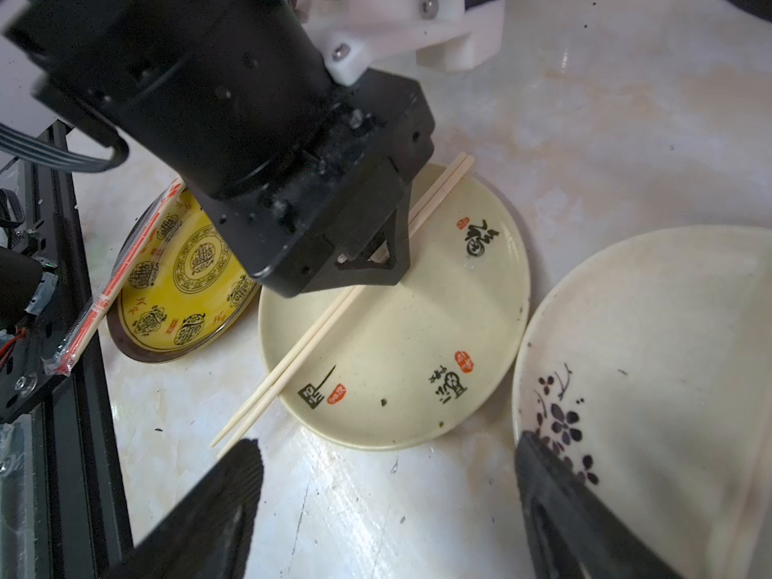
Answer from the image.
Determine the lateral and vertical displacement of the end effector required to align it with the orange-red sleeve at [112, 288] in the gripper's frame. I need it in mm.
The sideways and vertical offset from the gripper's axis to the orange-red sleeve at [112, 288] is 203 millimeters left and 43 millimeters down.
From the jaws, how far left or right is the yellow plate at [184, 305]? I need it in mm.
Compared with the fingertips, the yellow plate at [184, 305] sits off to the side by 149 millimeters left.
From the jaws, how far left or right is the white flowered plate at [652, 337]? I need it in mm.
Compared with the fingertips, the white flowered plate at [652, 337] sits off to the side by 114 millimeters right.
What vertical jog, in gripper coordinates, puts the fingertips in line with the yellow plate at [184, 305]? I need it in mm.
The up/down offset of the yellow plate at [184, 305] from the tool axis, in gripper coordinates, is 52 millimeters down.
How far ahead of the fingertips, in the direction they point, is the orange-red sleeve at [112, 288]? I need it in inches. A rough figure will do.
In the gripper's forward direction, the gap from the tips to the orange-red sleeve at [112, 288] measures 6 inches.
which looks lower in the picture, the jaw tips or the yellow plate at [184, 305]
The jaw tips are lower in the picture.
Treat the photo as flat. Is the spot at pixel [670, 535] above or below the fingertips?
In the photo, the spot at pixel [670, 535] is below the fingertips.
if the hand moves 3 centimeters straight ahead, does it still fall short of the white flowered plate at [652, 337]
yes
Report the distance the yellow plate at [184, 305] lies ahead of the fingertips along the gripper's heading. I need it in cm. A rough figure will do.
In the gripper's forward direction, the gap from the tips to the yellow plate at [184, 305] measures 15 centimeters.
